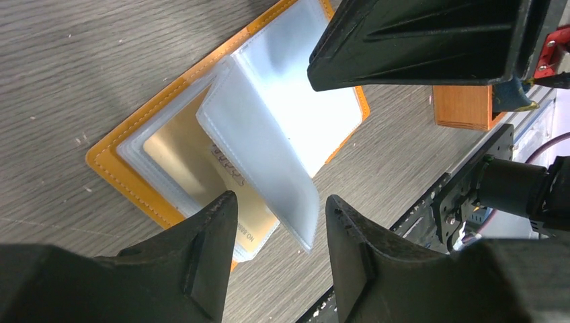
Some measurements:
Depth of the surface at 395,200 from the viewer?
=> 283 millimetres
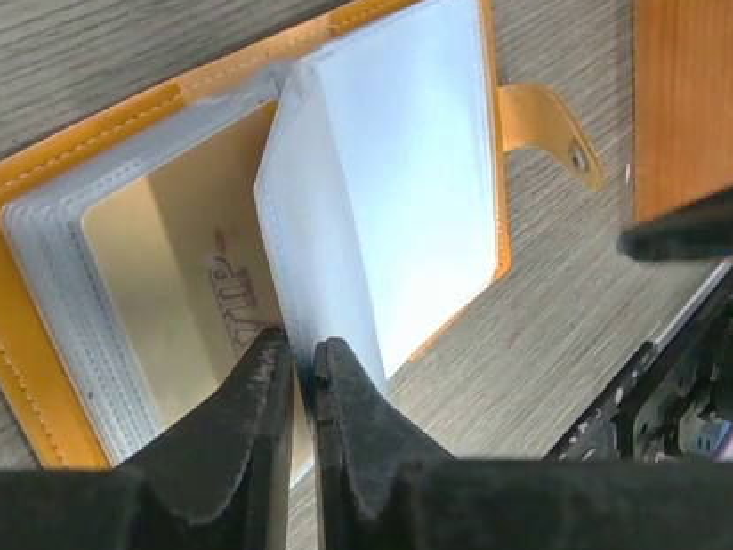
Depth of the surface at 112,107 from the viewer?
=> 145 millimetres
